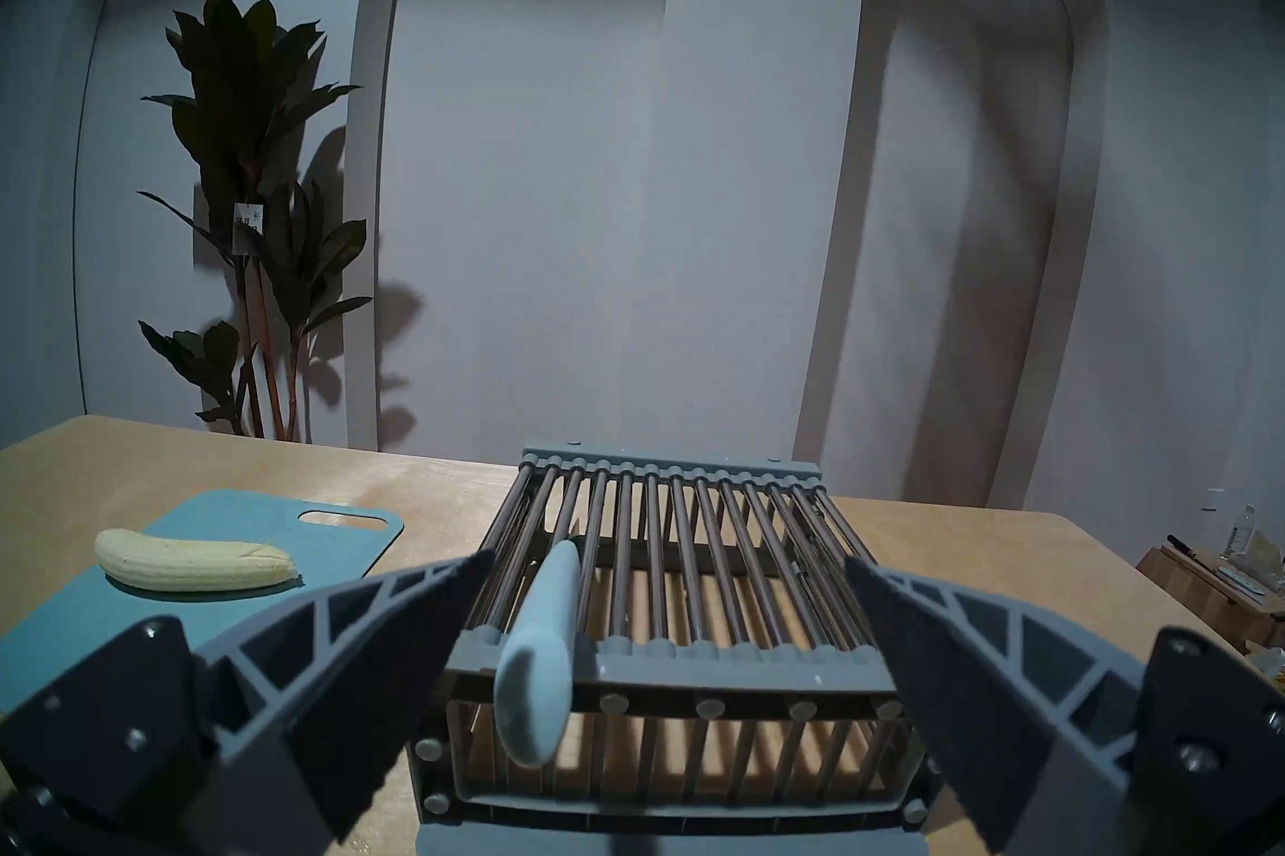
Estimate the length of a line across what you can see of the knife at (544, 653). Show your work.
Actual size ≈ 1.8 cm
Opposite edges: (501, 650), (573, 656)
Apparent size = √((573 − 501)² + (656 − 650)²) = 72 px
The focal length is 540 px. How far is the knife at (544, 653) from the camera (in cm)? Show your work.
Depth = focal length × actual size / apparent size = 540 × 1.8 / 72 = 13.5 cm
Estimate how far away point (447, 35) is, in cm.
139.4
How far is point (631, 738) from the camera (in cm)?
25.5
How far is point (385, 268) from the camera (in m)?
1.572
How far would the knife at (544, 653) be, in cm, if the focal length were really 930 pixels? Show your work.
Depth = focal length × actual size / apparent size = 930 × 1.8 / 72 = 23.2 cm
